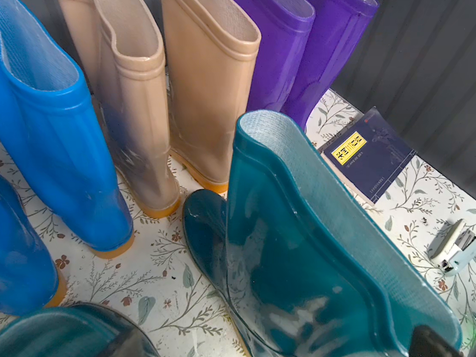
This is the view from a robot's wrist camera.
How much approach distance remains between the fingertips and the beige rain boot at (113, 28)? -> about 20.6 centimeters
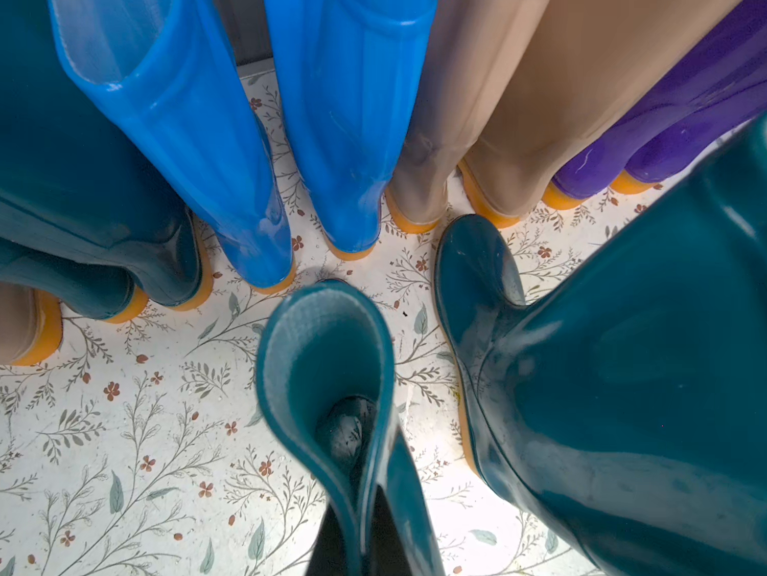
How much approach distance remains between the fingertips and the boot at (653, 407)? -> about 3.8 centimeters
